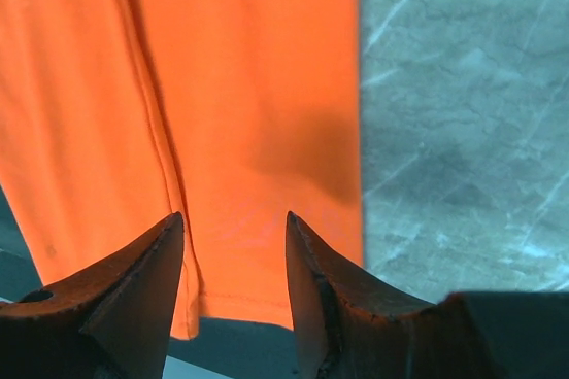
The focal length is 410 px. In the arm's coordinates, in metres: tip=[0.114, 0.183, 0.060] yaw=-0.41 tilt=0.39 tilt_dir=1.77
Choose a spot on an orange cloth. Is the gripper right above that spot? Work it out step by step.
Orange cloth: at (146, 73)
Spot straight below the gripper: (260, 160)
Gap right in the picture ~ -0.049 m
Gap up in the picture ~ 0.040 m
Picture right, in the arm's axes = (cos(yaw), sin(yaw)) = (cos(-0.41), sin(-0.41)) = (0.917, -0.399)
Picture up, in the arm's axes = (-sin(yaw), cos(yaw)) = (0.399, 0.917)
Move = gap right * picture right + gap up * picture up = -0.049 * (0.917, -0.399) + 0.040 * (0.399, 0.917) = (-0.029, 0.056) m
Goal = tip + move = (0.114, 0.183) + (-0.029, 0.056) = (0.085, 0.239) m
Distance to move = sqrt((-0.029)**2 + 0.056**2) = 0.063 m
Lined up (within 0.02 m)? 0.063 >= 0.02, so no
